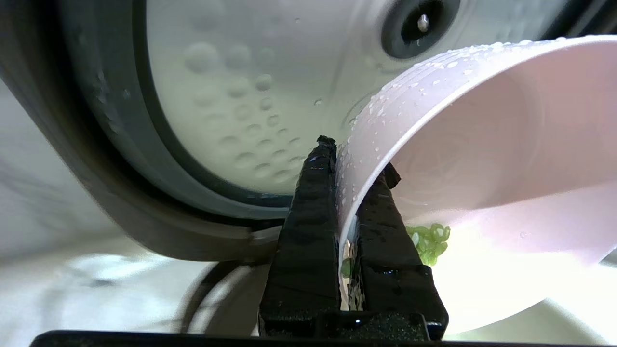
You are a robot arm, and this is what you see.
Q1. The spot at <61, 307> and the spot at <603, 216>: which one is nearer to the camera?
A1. The spot at <603, 216>

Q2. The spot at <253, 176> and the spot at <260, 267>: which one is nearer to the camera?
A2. The spot at <253, 176>

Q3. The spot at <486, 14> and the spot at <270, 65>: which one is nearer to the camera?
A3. The spot at <270, 65>

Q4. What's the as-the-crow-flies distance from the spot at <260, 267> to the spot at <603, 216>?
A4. 191 mm

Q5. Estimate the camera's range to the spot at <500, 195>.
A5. 157 mm

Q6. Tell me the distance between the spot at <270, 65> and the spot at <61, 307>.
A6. 357 mm

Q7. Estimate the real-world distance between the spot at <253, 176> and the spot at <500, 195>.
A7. 126 mm

